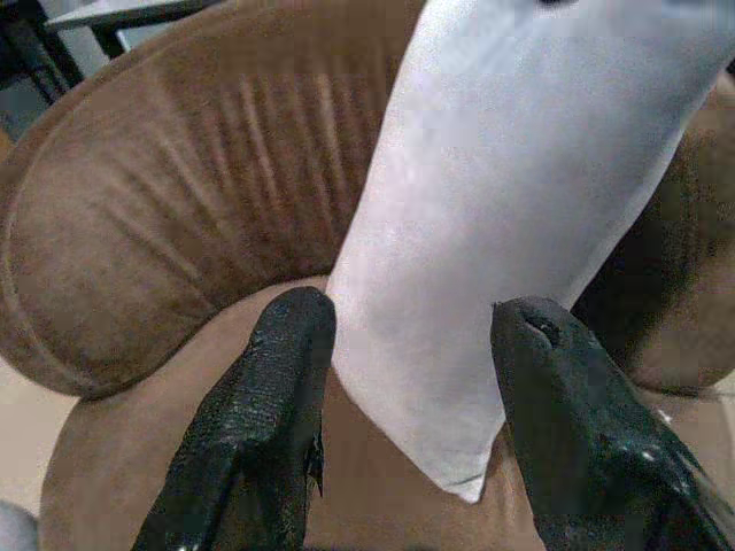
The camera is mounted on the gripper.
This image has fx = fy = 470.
depth of point <370, 28> (cm) ... 55.7
depth of point <109, 371> (cm) ... 59.3
depth of point <670, 400> (cm) ... 48.2
depth of point <68, 272> (cm) ... 54.2
